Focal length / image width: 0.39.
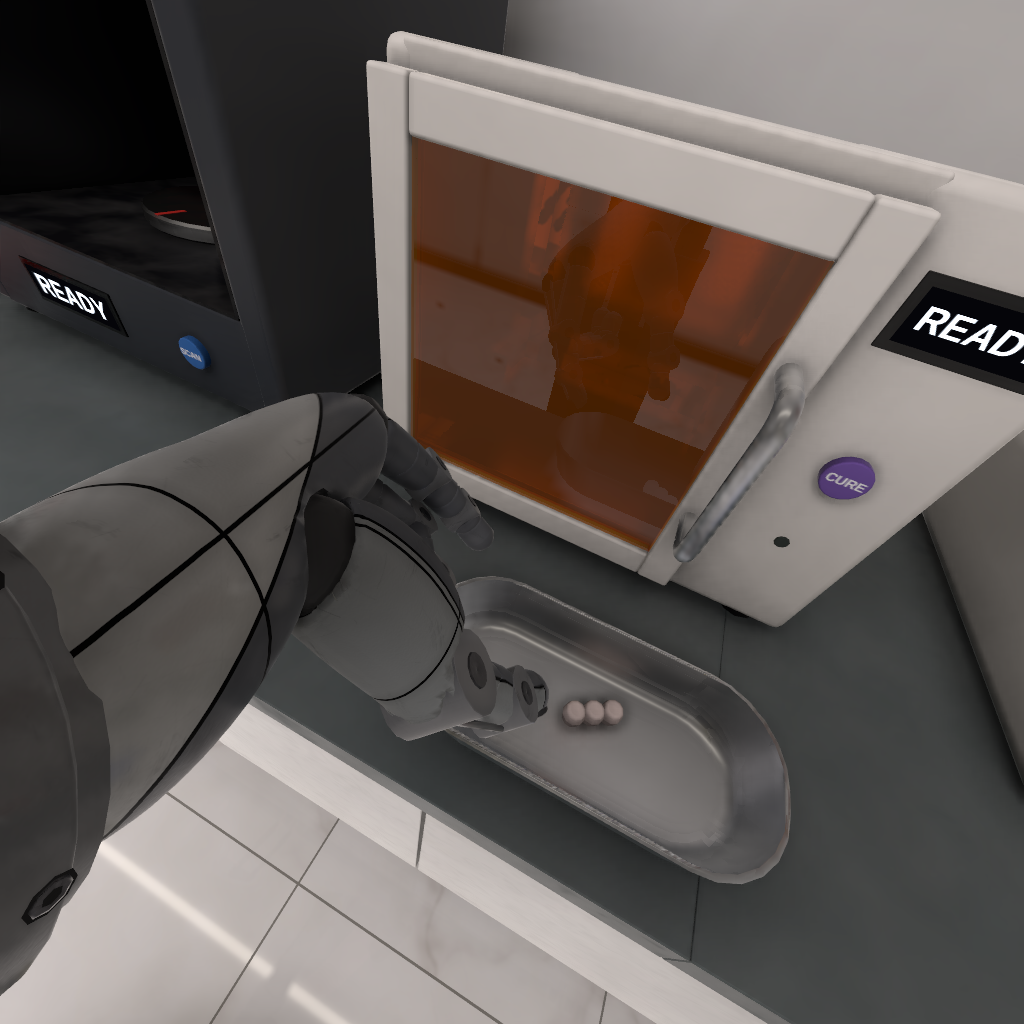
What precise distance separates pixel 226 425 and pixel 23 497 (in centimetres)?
31.2

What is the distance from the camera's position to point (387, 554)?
3.37 inches

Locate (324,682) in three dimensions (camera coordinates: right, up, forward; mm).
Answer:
(-99, -90, 229)

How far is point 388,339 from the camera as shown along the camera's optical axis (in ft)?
0.838

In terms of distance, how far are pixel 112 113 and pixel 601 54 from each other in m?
0.482

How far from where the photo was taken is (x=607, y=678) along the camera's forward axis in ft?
0.829

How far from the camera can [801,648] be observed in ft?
0.970

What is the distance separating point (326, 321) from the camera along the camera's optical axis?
1.070ft

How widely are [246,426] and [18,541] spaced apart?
0.040 metres

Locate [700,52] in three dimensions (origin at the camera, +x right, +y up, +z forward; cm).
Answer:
(18.7, 45.7, 43.3)

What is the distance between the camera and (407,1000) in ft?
2.423

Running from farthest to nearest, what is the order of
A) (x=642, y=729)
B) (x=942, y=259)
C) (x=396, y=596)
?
(x=642, y=729) → (x=942, y=259) → (x=396, y=596)

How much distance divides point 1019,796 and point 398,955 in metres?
0.951

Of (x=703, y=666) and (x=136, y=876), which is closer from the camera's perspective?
(x=703, y=666)

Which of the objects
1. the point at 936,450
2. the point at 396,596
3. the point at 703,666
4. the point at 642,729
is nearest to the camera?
the point at 396,596

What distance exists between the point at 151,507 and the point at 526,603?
0.212 m

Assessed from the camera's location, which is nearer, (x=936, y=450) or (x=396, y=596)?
(x=396, y=596)

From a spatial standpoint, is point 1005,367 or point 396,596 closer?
point 396,596

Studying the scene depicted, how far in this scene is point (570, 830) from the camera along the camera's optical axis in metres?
0.203

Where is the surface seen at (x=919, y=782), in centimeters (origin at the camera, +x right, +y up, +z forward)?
(23.1, -15.3, 24.6)

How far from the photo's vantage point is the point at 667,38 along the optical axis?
436mm

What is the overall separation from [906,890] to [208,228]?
0.614m

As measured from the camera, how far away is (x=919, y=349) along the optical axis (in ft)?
0.553
